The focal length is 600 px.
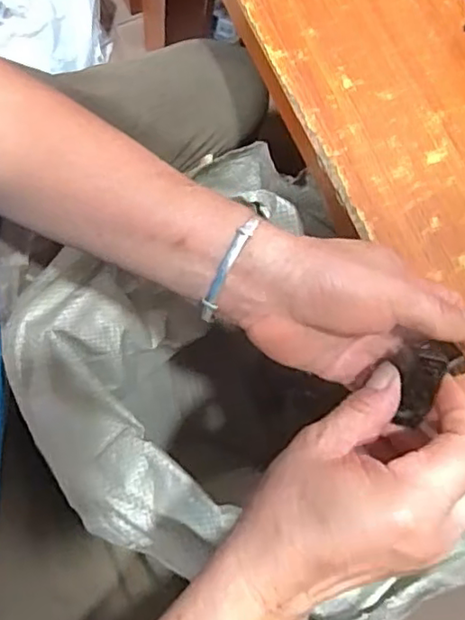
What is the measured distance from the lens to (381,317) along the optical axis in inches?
12.39

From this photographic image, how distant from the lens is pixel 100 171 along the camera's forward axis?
311mm

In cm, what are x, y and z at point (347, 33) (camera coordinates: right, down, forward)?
(8.3, -20.0, 41.6)

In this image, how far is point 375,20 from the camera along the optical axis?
42.0cm

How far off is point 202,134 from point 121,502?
12.19 inches

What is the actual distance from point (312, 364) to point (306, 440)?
1.79 inches

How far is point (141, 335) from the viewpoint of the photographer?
556mm

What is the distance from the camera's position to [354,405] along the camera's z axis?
332 millimetres

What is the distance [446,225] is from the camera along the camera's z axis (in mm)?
413

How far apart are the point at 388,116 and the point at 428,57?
5.9cm

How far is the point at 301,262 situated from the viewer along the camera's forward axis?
0.306 m

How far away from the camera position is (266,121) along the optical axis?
534 millimetres

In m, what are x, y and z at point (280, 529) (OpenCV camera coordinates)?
(0.020, 0.096, 0.305)

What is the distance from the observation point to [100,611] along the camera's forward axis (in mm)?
477

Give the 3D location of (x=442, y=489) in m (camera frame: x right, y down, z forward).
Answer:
(0.089, 0.074, 0.296)

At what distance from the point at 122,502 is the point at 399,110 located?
1.192ft

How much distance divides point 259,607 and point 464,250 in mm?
246

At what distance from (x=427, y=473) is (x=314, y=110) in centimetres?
23.7
